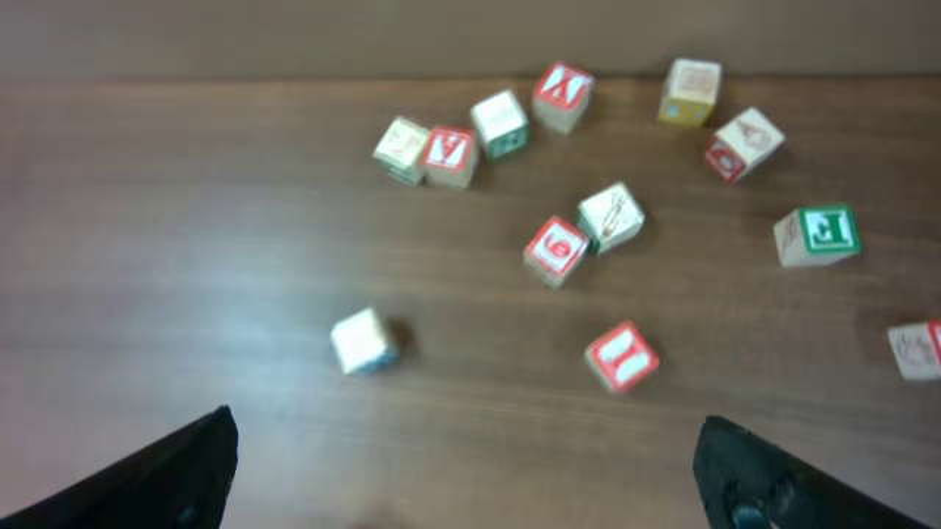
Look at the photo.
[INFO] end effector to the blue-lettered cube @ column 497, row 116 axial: 0.267 m
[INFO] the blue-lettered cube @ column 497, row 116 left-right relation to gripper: right
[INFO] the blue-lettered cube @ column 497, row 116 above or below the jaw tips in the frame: above
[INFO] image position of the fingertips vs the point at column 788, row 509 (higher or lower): higher
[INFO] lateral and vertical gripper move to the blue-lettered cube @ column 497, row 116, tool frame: 0.020 m to the right and 0.027 m up
